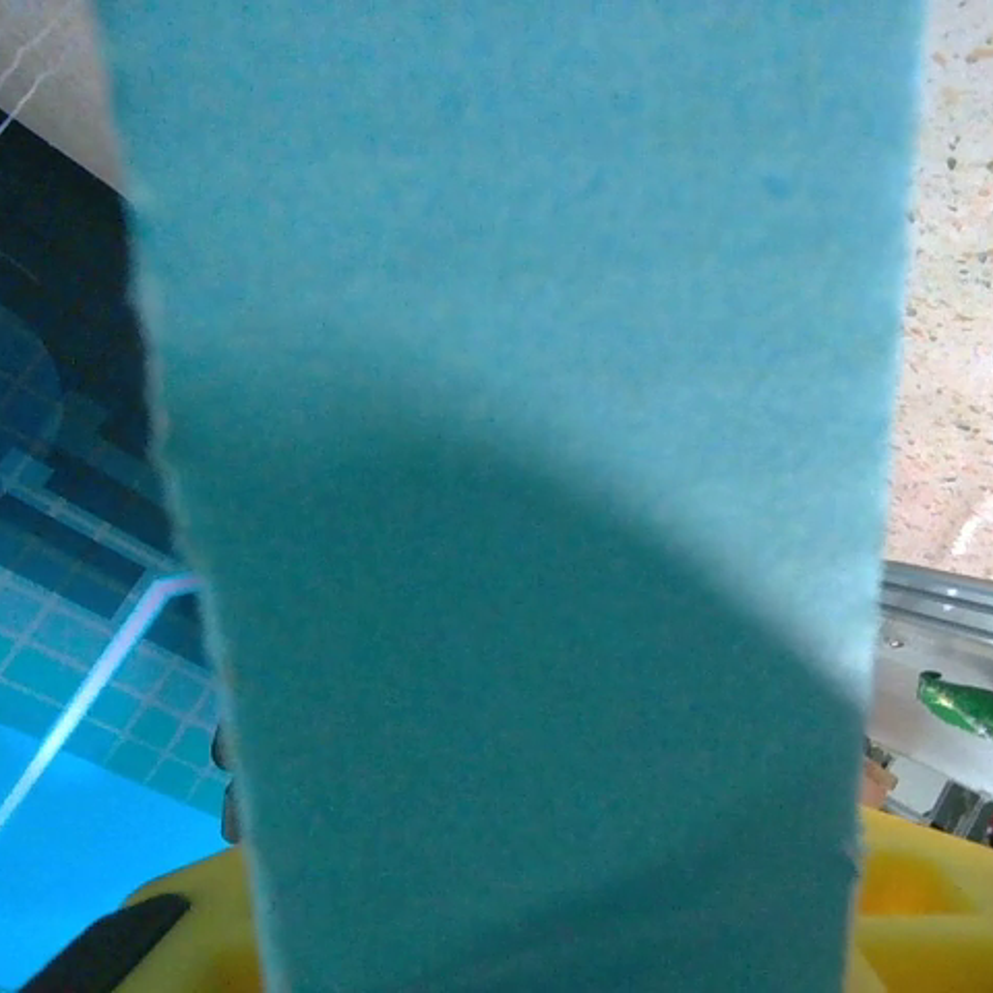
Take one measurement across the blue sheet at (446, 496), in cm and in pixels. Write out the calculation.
Physical size ≈ 4.3 cm
Edge pixels: (168, 496), (886, 496)
Size in the image = 886 - 168 = 718 px
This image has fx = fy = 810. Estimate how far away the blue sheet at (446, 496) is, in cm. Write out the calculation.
Distance = focal length * physical size / size in the image = 810 * 4.3 / 718 = 4.9 cm
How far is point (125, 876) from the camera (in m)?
0.694
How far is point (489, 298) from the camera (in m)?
0.046
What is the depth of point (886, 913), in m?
0.066
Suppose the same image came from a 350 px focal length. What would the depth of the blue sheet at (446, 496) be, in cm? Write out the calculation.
Distance = focal length * physical size / size in the image = 350 * 4.3 / 718 = 2.1 cm
